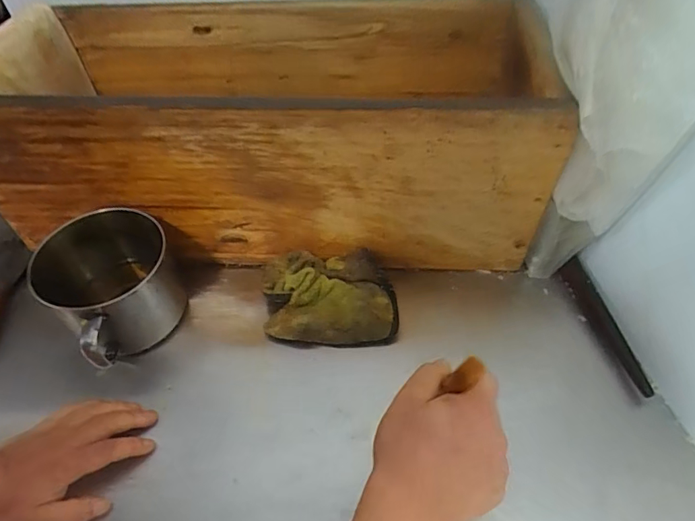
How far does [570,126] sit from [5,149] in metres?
0.564

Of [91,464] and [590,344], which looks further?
[590,344]

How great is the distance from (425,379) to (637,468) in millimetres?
271

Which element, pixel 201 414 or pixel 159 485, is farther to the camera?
pixel 201 414

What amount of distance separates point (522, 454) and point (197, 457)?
0.321 meters

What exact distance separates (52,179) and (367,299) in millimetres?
377

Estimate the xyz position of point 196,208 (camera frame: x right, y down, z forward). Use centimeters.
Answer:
(-17.2, -5.9, 52.9)

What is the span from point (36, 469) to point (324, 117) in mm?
415

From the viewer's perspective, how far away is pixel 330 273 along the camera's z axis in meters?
0.565

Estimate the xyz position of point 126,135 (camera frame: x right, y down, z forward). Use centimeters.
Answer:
(-22.1, -12.5, 46.2)

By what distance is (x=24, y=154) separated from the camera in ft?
1.585

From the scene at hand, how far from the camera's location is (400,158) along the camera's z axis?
0.476 meters

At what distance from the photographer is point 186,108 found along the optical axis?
43.3 centimetres

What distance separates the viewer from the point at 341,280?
1.837 feet

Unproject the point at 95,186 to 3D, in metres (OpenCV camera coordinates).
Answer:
(-0.281, -0.082, 0.515)

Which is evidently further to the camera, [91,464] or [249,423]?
[249,423]

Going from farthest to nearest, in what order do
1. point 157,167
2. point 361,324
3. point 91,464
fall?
point 361,324 > point 157,167 > point 91,464

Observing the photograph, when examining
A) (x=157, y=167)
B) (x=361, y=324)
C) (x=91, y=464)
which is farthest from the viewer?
(x=361, y=324)

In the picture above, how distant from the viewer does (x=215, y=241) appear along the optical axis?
22.68 inches

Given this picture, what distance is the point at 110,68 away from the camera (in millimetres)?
624

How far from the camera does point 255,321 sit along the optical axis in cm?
68.9

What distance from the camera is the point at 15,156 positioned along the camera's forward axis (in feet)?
1.591

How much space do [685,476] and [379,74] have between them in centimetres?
61.0
